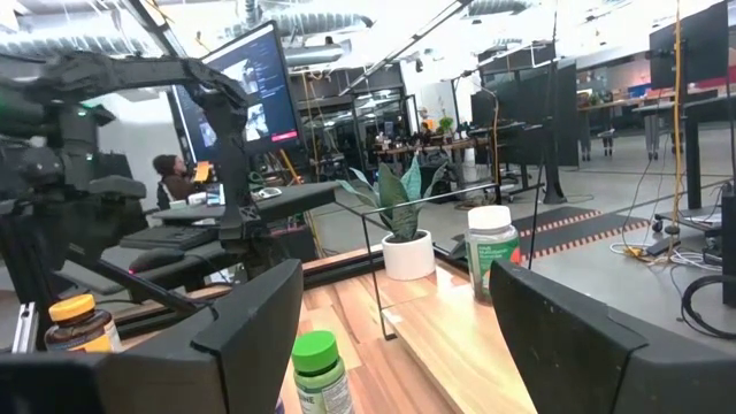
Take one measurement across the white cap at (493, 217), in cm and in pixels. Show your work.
Real span ≈ 5.0 cm
Edge pixels: (468, 217), (511, 217)
Apparent span = 511 - 468 = 43 px
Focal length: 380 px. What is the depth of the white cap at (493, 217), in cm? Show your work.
Distance = focal length · real span / apparent span = 380 · 5.0 / 43 = 44.2 cm
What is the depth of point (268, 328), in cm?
7.8
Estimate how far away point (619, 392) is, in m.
0.06
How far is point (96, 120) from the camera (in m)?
0.51
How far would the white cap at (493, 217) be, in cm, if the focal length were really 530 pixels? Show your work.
Distance = focal length · real span / apparent span = 530 · 5.0 / 43 = 61.6 cm
